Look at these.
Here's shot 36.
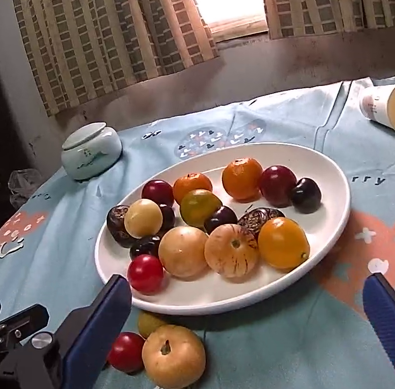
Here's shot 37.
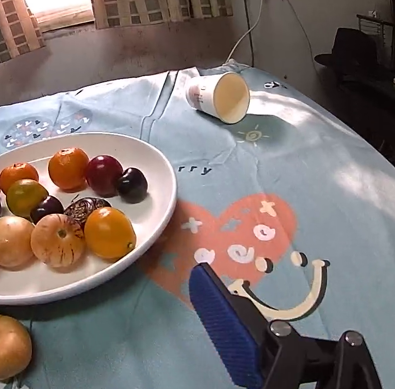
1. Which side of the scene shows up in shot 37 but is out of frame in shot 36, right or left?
right
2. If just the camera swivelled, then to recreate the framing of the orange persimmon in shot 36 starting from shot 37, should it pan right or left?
left
